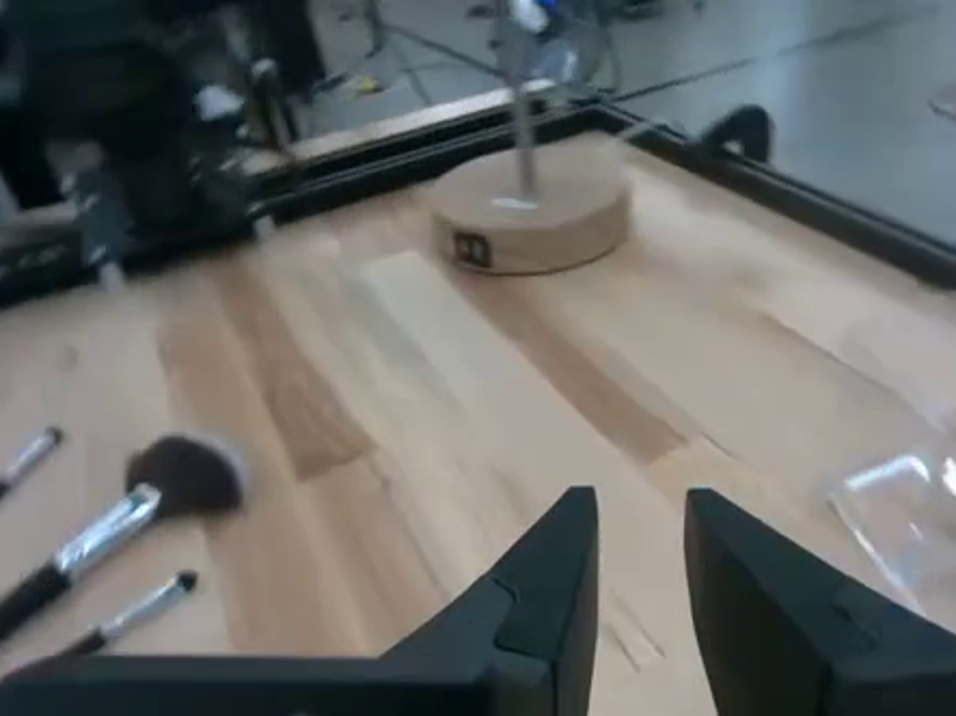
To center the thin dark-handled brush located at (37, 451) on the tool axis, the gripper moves 28.3 cm to the left and 9.7 cm down.
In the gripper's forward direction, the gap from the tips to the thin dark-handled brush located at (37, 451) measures 22.4 cm.
